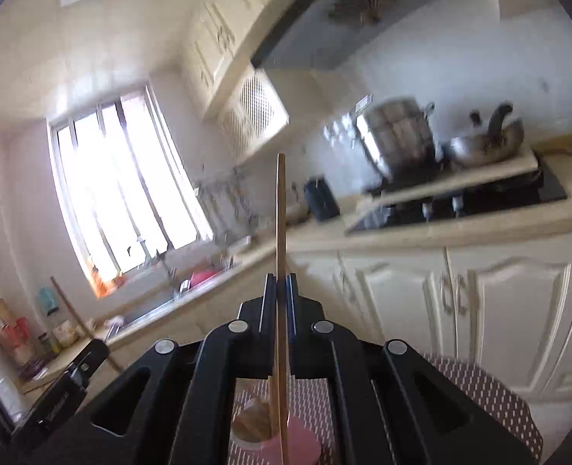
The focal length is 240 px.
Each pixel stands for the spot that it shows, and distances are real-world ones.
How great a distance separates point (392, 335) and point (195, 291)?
86.6 centimetres

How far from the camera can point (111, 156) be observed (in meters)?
1.315

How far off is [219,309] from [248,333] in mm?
1016

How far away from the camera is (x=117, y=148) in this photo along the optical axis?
133.9 centimetres

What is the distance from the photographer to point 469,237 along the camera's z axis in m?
0.417

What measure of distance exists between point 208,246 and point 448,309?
1.426 metres

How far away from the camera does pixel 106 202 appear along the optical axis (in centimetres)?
129.4

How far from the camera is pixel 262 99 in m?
1.133

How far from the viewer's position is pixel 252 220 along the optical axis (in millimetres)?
1720

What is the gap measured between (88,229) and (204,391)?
5.826ft

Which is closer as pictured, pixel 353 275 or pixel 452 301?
pixel 452 301

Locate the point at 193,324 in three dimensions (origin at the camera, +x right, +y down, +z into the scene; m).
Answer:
(-0.406, 0.413, 0.932)

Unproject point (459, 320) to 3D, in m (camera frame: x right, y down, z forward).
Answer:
(0.507, 0.264, 0.516)

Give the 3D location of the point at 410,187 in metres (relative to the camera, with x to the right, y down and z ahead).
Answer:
(0.397, -0.140, 0.671)

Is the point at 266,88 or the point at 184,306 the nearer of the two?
the point at 184,306

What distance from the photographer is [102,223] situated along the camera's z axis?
1269 mm

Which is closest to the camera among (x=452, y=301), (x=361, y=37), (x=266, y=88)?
(x=452, y=301)

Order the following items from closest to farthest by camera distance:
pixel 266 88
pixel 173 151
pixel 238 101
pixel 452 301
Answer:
pixel 452 301 → pixel 266 88 → pixel 238 101 → pixel 173 151

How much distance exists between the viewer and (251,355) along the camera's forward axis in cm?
7.1

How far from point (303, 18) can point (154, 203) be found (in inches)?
57.66

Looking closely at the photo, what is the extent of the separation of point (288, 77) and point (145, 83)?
1.264m

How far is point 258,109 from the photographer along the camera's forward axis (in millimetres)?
1209

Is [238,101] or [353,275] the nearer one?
[353,275]
